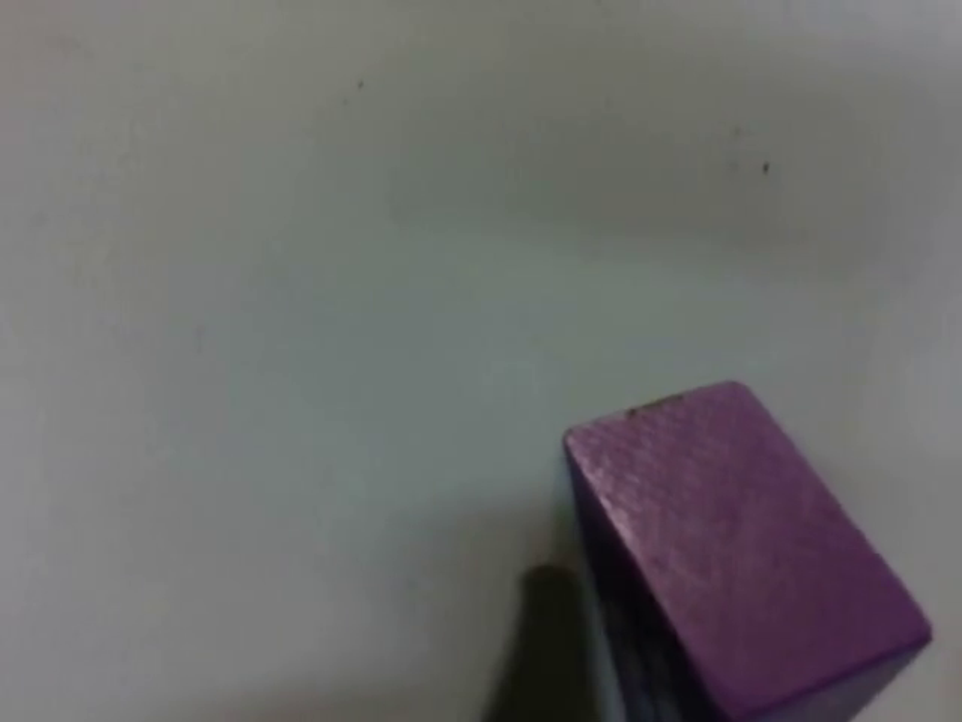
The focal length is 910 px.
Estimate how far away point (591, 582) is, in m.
0.121
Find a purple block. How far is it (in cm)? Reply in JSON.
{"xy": [753, 608], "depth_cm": 9.9}
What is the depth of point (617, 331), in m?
0.120
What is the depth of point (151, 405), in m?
0.105
